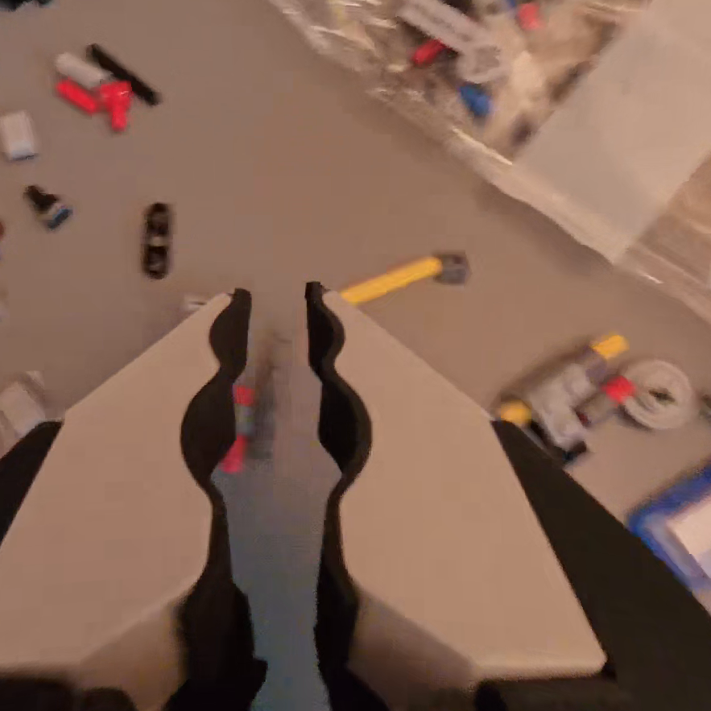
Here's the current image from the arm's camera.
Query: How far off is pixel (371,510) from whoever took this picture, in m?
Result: The camera is 0.081m from pixel (371,510).
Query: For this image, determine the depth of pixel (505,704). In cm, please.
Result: Roughly 6.3cm.
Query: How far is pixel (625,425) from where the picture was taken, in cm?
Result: 18.5cm.
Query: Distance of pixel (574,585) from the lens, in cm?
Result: Close to 7.5cm.
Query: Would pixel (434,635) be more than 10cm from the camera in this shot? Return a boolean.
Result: false
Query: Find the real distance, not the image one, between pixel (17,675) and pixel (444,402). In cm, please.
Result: Around 6.6cm, point to point.
